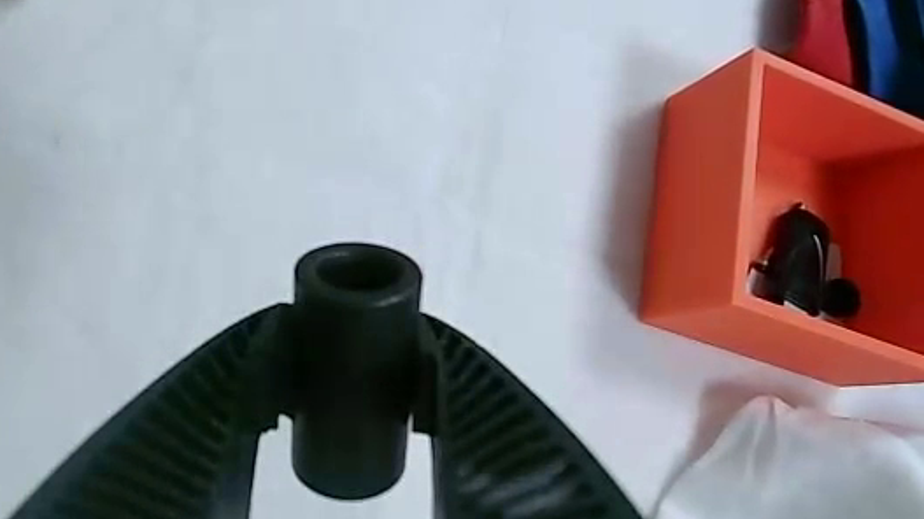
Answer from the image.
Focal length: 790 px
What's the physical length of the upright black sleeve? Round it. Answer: 4 cm
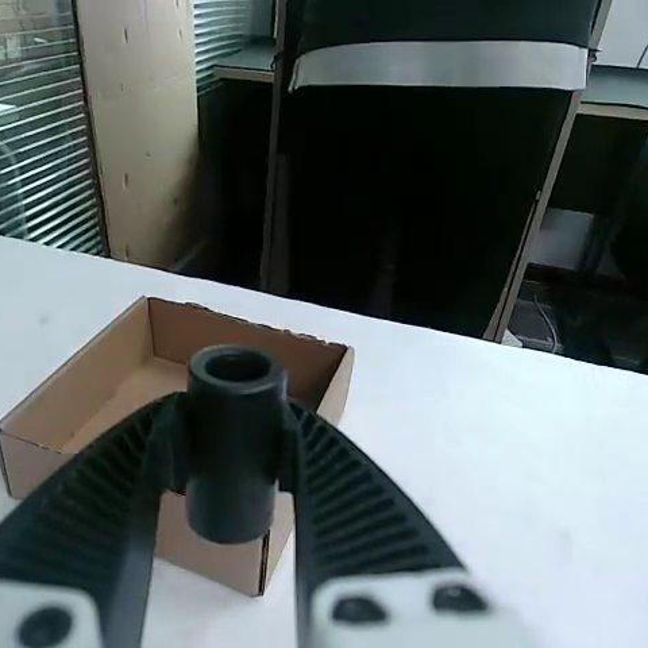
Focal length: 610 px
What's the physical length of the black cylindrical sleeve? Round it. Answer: 4 cm
